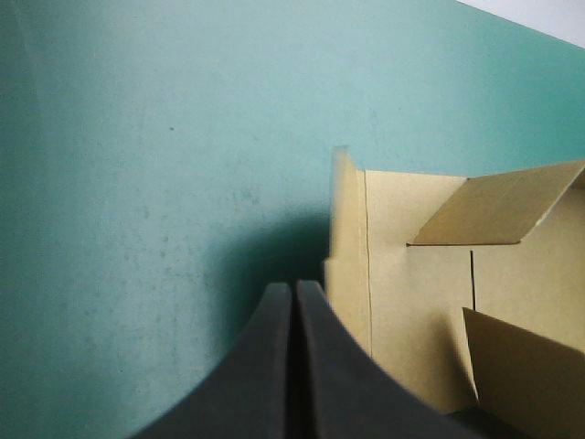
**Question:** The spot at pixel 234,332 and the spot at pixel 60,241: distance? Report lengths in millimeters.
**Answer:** 118 mm

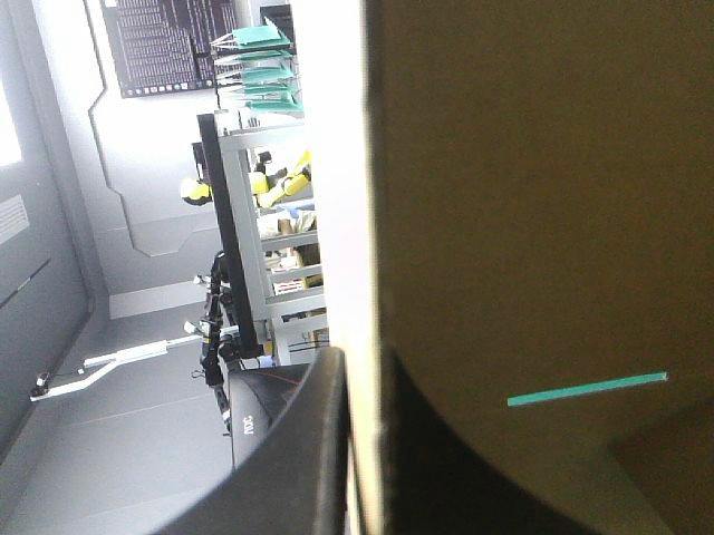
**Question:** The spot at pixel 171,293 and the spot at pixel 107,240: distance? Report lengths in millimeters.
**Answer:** 633 mm

